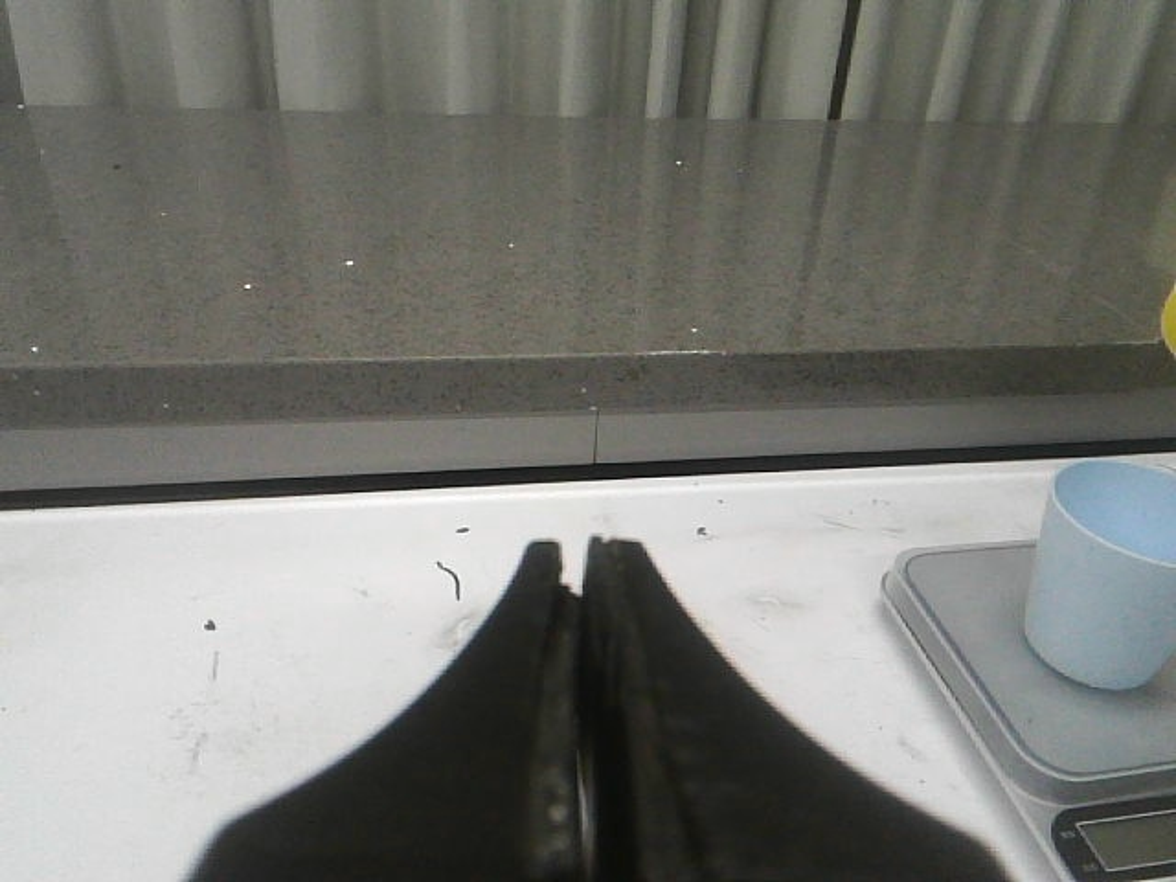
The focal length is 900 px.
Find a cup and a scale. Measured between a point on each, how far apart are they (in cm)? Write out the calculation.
Cup: at (1099, 610), depth ≈ 38.0 cm
Scale: at (1079, 754), depth ≈ 37.6 cm
Offset in the image plane ≈ 5.9 cm
Depth offset = 38.0 - 37.6 = 0.4 cm
Straight-line distance = sqrt(offset in the image plane^2 + depth offset^2) = sqrt(5.9^2 + 0.4^2) = 5.9 cm
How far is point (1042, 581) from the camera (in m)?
0.402
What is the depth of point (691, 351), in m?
0.559
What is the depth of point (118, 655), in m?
0.450
